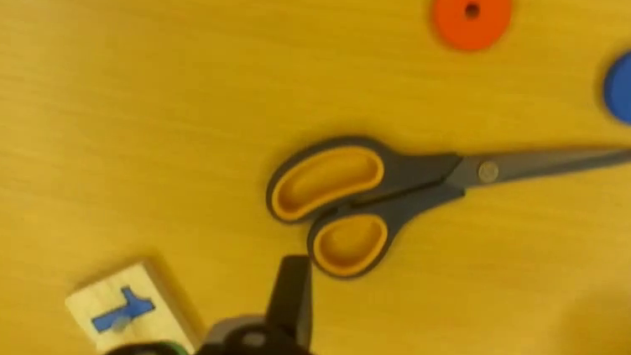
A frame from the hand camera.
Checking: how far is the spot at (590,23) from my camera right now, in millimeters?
That's 294 mm.
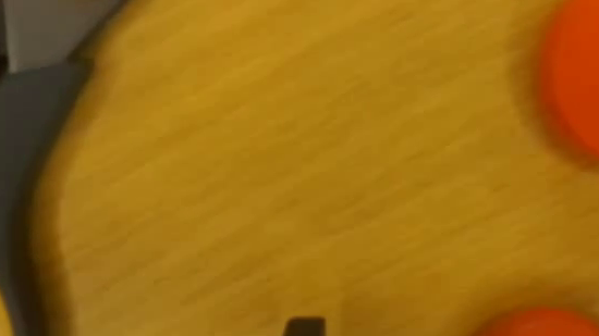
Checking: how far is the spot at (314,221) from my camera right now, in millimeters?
That's 166 mm.
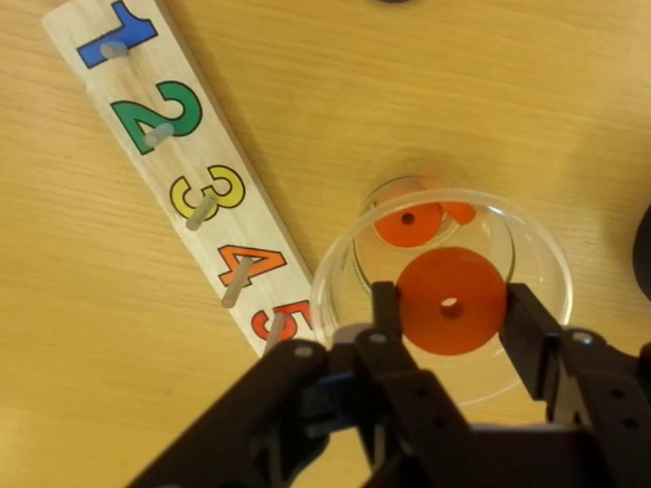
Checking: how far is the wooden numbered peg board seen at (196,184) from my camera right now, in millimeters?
That's 267 mm.
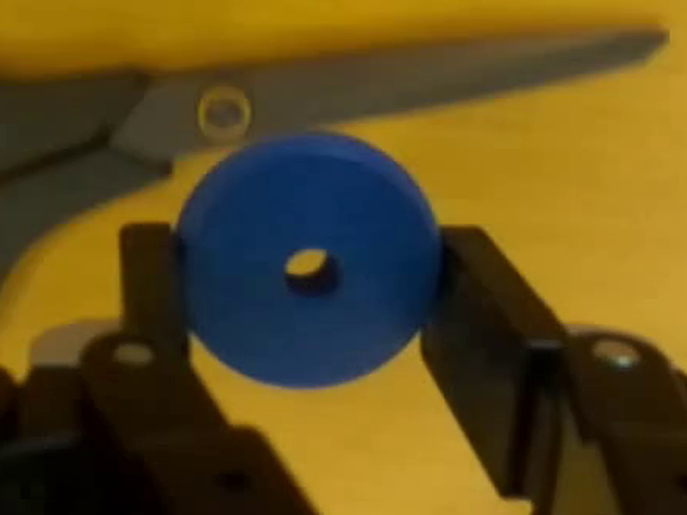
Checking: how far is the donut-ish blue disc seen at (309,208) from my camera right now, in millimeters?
That's 162 mm.
